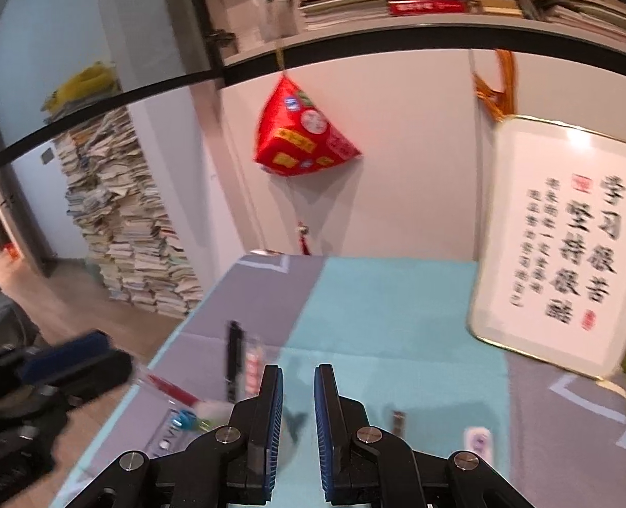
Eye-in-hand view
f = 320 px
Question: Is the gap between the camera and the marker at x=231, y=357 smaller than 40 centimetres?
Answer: Yes.

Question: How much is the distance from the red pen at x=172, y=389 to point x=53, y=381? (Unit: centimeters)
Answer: 10.6 centimetres.

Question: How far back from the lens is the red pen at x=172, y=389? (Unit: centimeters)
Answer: 19.2 centimetres.

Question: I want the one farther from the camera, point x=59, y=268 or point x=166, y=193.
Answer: Point x=59, y=268.

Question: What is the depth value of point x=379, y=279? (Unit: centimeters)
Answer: 43.3 centimetres.

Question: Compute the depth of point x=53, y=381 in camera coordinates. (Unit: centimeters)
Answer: 9.5 centimetres.

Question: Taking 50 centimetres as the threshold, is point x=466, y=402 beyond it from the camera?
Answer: No.

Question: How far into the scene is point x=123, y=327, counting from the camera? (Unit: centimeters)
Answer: 133.3 centimetres.

